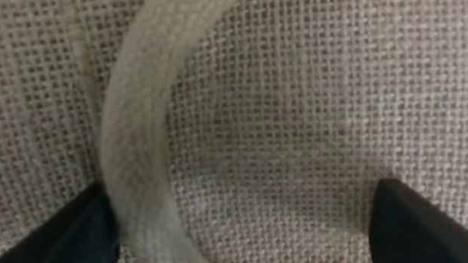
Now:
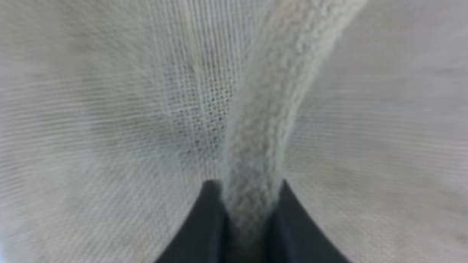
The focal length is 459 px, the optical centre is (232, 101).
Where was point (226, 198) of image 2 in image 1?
moved
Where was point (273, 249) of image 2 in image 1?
on the gripper
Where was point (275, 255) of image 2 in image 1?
on the gripper
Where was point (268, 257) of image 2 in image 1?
on the gripper
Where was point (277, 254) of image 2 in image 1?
on the gripper
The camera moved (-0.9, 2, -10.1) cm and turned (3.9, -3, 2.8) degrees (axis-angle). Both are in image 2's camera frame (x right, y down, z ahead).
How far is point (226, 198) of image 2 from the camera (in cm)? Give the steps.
In image 1: it moved, so can't triangulate
Depth ≈ 10.7 cm
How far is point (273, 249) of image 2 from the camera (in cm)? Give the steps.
In image 1: it moves with the camera, so can't triangulate
Depth ≈ 9.9 cm
